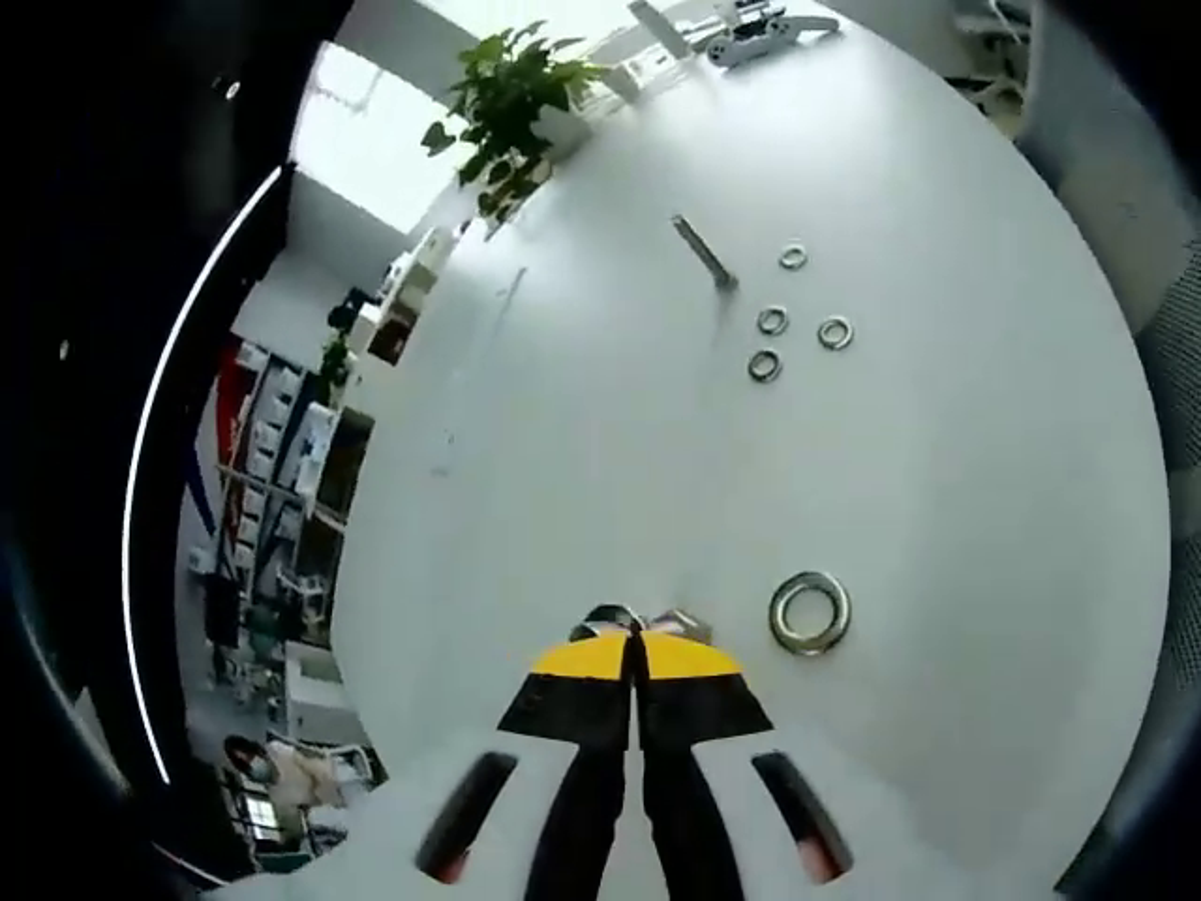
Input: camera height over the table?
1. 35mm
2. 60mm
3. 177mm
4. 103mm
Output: 3. 177mm
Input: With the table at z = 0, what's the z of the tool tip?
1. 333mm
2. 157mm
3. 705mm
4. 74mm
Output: 4. 74mm
